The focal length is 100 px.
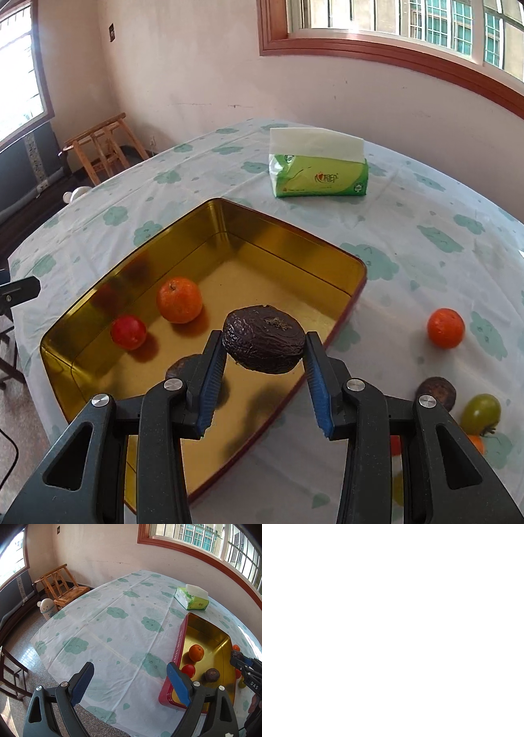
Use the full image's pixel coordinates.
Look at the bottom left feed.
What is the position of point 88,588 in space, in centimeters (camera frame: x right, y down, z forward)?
(-51.5, -56.9, 107.4)

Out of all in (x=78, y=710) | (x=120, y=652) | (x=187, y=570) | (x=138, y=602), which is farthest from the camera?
(x=187, y=570)

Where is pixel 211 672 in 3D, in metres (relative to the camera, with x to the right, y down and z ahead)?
(0.181, 0.083, 0.161)

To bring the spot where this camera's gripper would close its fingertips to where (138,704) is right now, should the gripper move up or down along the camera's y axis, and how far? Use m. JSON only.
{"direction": "down", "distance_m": 0.086}

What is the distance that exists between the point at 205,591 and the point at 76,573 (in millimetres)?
1912

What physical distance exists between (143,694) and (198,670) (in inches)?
5.53

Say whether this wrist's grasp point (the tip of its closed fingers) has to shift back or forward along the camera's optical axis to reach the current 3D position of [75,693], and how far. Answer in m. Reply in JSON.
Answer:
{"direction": "back", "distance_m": 0.068}

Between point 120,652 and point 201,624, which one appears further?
point 201,624

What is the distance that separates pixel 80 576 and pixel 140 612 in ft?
5.512

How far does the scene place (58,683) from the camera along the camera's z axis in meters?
0.153

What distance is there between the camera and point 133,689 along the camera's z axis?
0.163 metres

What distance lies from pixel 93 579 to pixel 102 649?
4.753 ft

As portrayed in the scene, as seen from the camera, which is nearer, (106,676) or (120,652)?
(106,676)

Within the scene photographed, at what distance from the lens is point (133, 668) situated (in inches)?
7.47

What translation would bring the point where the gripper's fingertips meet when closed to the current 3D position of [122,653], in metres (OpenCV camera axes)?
(-0.015, 0.003, 0.078)

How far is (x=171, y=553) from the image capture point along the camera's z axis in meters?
0.577

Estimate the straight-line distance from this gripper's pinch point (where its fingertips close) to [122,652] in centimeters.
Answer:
8.2

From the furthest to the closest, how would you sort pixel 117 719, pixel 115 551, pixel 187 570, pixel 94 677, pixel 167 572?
pixel 115 551 → pixel 167 572 → pixel 187 570 → pixel 94 677 → pixel 117 719

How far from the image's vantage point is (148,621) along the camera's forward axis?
0.274 m

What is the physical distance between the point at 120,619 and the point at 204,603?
34.5cm

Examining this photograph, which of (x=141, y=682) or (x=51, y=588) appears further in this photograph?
(x=51, y=588)

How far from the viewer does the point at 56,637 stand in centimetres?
21.9

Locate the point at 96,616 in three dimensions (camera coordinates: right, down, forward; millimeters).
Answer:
(-96, -53, 273)

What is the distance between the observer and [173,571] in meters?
0.682

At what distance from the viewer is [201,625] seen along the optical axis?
24.6 cm

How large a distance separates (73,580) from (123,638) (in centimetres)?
123.9

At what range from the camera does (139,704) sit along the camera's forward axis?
147mm
